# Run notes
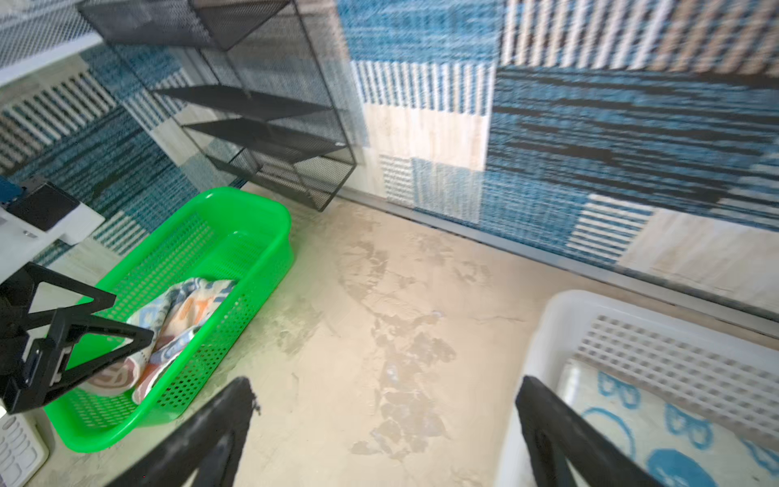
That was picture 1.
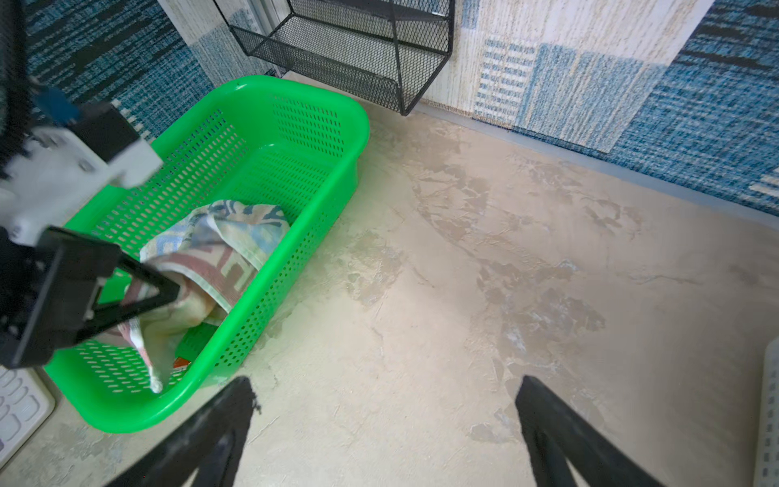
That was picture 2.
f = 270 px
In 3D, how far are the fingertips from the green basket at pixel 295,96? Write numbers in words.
Three hundred eighty-seven millimetres.
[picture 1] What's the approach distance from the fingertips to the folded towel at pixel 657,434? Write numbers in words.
Ninety-five millimetres.
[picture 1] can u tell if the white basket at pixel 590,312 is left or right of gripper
Right.
